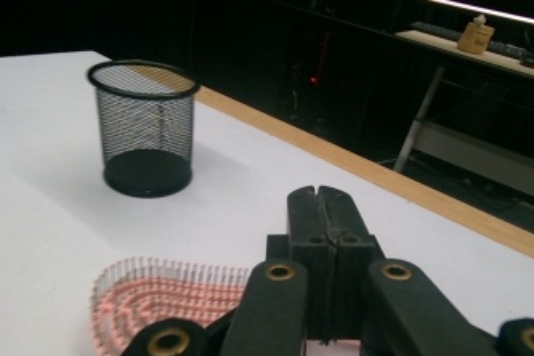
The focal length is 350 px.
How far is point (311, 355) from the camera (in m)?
0.220
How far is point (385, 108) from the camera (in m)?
1.689
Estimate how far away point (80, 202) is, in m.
0.295
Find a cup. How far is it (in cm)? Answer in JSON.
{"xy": [143, 127], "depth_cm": 28.1}
